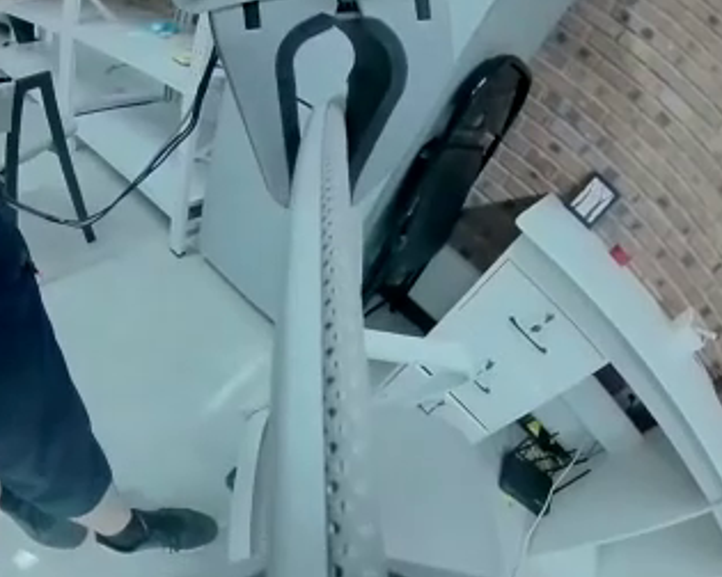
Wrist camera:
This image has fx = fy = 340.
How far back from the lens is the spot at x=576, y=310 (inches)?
Its depth is about 26.2 in.
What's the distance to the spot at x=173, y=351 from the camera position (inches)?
About 36.1 in from the camera.
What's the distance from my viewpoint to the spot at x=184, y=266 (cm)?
Around 115.5 cm.
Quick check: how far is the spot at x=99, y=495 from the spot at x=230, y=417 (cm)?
~50.1 cm
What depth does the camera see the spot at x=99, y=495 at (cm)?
That's 35.9 cm.
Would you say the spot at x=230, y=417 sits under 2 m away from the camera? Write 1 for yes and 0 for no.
1
